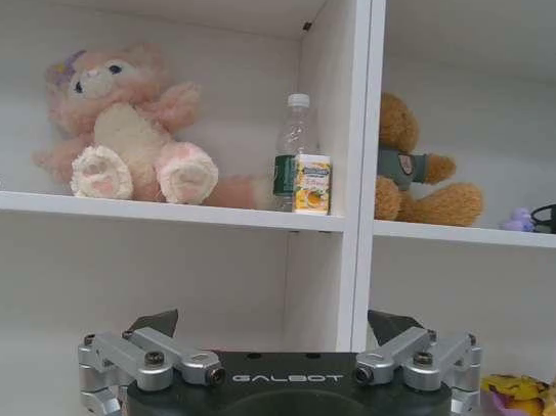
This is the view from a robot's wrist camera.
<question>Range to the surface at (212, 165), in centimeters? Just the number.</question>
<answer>48.8</answer>
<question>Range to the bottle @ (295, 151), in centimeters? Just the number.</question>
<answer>57.1</answer>
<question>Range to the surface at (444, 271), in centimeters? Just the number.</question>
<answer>78.7</answer>
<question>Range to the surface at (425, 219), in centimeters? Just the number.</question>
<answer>58.6</answer>
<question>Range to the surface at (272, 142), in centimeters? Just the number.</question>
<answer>71.1</answer>
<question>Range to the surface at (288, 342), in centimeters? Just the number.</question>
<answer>65.5</answer>
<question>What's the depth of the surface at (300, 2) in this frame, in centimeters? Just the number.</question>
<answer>61.6</answer>
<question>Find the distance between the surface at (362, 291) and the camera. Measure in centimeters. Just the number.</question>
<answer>48.3</answer>
